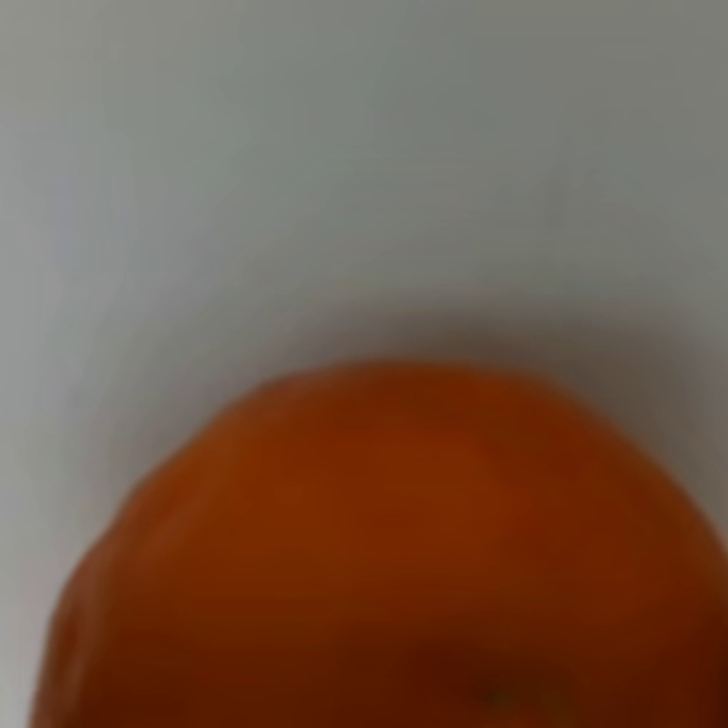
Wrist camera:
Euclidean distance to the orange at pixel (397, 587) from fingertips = 0.3 cm
